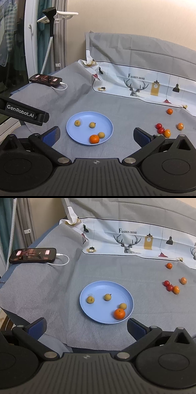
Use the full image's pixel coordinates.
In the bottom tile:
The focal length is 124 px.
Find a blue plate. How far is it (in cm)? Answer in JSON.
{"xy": [91, 316], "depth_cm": 41.5}
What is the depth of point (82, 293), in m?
0.462
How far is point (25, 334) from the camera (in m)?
0.078
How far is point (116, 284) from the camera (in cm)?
50.0
